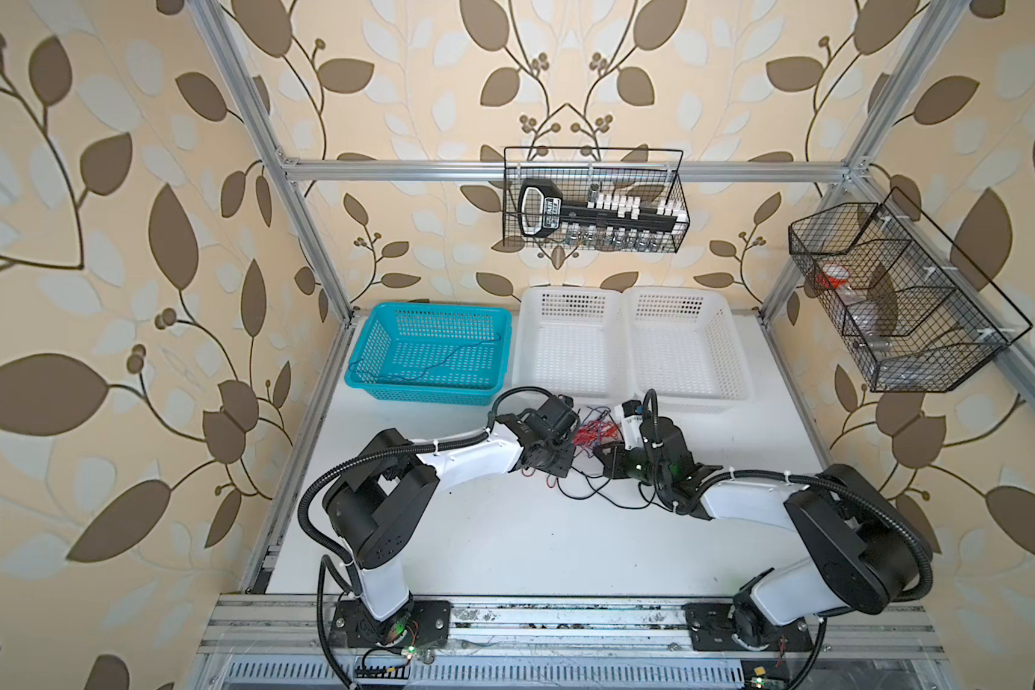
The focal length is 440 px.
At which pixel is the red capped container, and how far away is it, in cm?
(830, 276), 81.6 cm
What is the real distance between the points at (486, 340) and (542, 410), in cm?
46.3
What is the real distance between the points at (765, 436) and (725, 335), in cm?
24.9
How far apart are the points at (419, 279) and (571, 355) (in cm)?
45.1
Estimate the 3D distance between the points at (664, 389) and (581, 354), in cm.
21.9
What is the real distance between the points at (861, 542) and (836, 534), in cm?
2.2
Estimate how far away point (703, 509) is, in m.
0.659
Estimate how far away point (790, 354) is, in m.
1.175
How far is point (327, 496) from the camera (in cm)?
49.8
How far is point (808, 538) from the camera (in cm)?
47.3
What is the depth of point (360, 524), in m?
0.473
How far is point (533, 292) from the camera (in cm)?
115.0
